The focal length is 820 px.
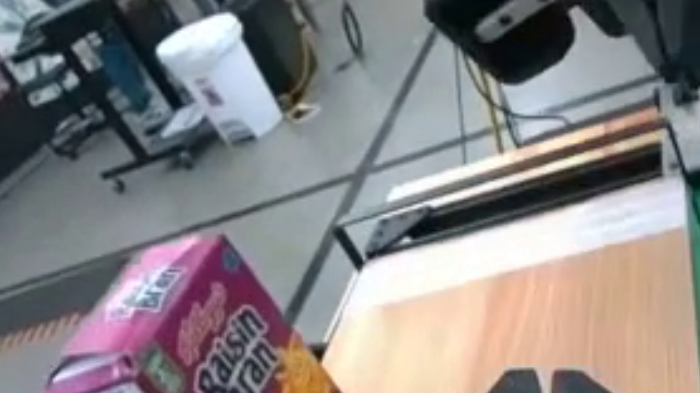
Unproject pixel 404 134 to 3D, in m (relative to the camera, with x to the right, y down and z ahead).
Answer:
(0.236, -0.252, 3.425)

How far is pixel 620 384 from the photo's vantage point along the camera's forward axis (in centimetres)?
30.5

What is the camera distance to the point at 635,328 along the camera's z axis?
327 millimetres

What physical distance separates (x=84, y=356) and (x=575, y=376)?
19.3 centimetres

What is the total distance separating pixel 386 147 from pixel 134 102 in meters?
1.693

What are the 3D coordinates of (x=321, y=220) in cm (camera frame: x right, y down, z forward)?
(-9.7, 9.4, 313.0)

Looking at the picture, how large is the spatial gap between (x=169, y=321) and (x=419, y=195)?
58.2 centimetres

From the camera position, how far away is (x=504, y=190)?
76.0cm

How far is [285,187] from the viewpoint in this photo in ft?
11.702

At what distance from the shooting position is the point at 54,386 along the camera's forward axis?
25.9 centimetres

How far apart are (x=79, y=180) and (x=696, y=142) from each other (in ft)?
16.160

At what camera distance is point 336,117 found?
3.975 metres

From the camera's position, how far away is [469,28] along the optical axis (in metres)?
0.342

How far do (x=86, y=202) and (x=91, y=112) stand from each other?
3.662 ft

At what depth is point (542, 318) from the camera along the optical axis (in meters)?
0.365

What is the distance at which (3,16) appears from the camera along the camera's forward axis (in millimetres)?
5515

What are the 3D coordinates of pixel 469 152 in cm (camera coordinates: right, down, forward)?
(44.7, -16.0, 299.6)
